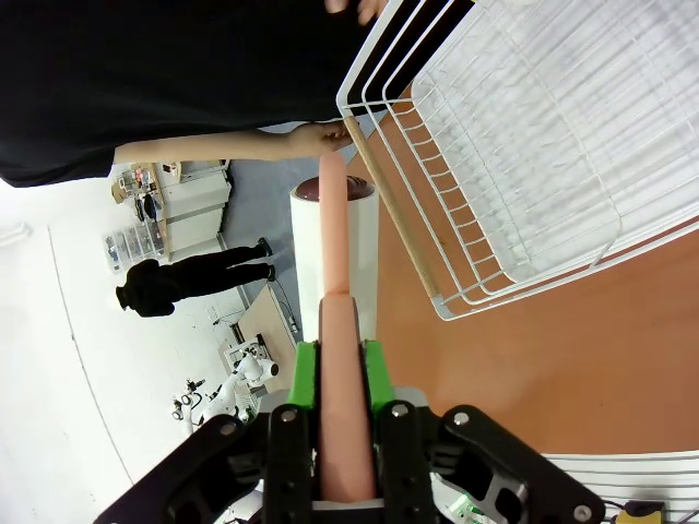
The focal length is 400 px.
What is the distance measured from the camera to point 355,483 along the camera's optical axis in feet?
0.307

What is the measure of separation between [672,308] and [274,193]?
3.552 meters

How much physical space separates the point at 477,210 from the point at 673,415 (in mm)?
376

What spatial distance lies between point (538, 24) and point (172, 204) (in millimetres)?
4669

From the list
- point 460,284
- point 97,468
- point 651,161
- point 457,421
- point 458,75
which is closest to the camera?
point 457,421

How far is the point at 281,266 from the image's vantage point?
4.033m

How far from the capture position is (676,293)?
0.305 metres

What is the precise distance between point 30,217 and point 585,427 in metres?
6.134

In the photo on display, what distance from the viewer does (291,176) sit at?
324.3cm

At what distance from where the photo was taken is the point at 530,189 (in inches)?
17.15

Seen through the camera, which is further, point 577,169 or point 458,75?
point 458,75

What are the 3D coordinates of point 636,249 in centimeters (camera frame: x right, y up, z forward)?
(29.1, 2.0, 32.8)

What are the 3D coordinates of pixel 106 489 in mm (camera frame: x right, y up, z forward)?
(-3148, -2848, 3845)

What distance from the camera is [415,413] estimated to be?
0.346 feet

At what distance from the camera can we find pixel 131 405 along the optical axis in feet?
14.333

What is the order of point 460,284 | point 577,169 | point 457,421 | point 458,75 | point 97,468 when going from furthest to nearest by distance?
point 97,468 → point 460,284 → point 458,75 → point 577,169 → point 457,421

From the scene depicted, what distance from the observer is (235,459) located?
9.4cm

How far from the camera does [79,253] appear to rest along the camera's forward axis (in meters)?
4.564

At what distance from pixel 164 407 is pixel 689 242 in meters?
5.398

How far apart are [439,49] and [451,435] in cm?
49.2

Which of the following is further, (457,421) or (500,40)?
(500,40)

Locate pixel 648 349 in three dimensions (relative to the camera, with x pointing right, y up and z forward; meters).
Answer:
(0.334, -0.090, 0.347)

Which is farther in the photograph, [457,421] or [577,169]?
[577,169]
